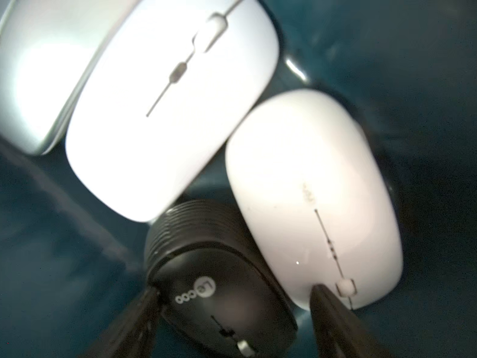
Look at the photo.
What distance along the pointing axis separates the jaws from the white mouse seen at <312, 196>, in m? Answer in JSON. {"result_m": 0.007}
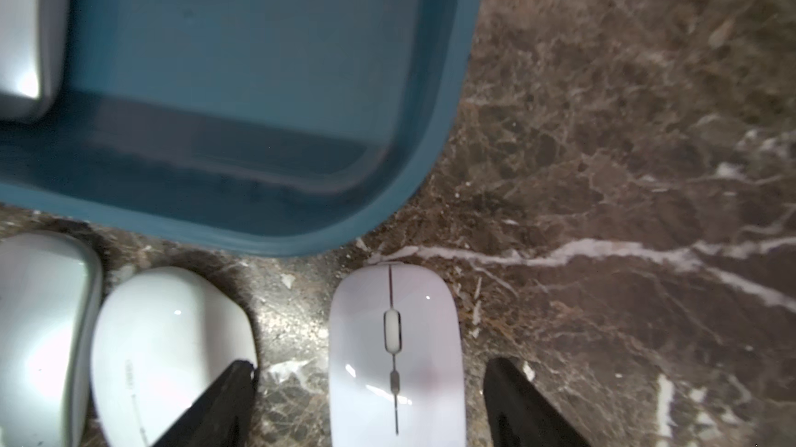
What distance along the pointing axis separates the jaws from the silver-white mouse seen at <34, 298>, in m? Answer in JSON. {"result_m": 0.045}
